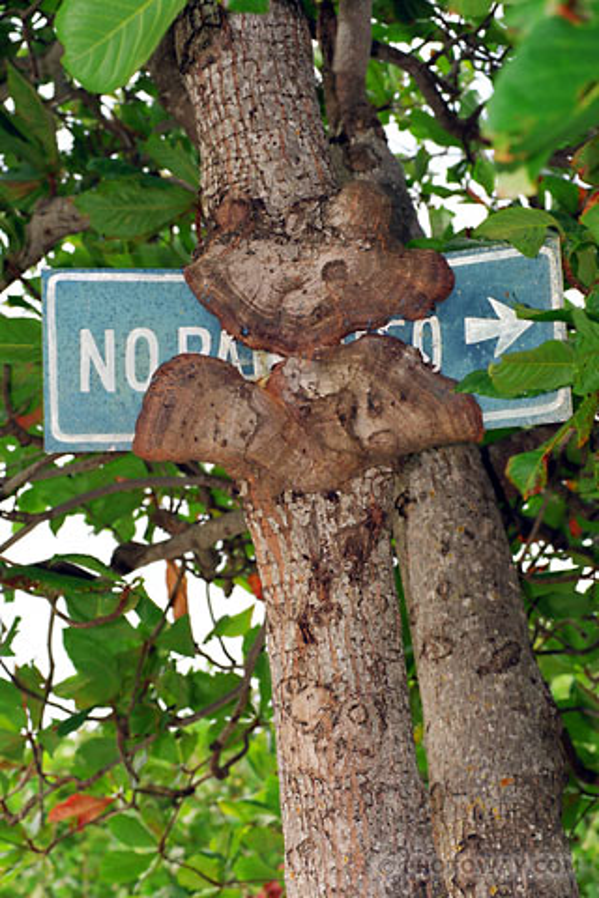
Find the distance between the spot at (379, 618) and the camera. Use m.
1.58 meters

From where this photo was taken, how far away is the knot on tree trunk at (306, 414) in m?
1.56 meters

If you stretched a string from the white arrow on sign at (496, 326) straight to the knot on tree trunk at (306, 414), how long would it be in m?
0.24 meters

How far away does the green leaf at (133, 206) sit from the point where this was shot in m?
2.03 meters

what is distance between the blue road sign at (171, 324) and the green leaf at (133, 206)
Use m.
0.44 meters

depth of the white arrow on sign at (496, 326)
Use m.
1.62 meters

